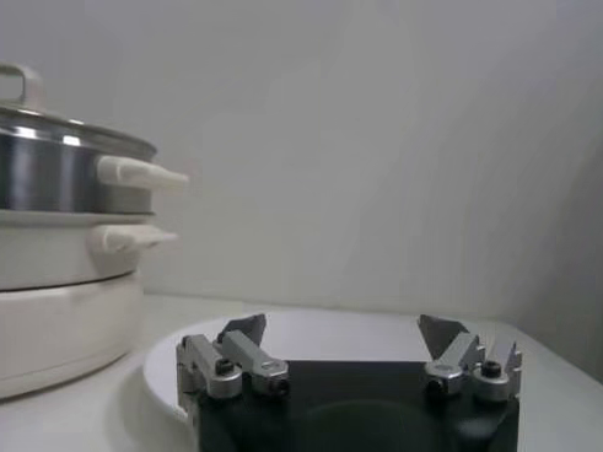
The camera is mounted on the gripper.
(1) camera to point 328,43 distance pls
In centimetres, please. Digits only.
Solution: 68.3
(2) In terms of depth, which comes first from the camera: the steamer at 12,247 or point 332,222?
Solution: steamer at 12,247
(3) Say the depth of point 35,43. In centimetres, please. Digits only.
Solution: 72.2
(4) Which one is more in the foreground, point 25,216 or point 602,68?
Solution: point 25,216
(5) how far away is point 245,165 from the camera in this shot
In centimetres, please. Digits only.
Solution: 70.4
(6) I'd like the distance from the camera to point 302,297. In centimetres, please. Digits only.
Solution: 70.8
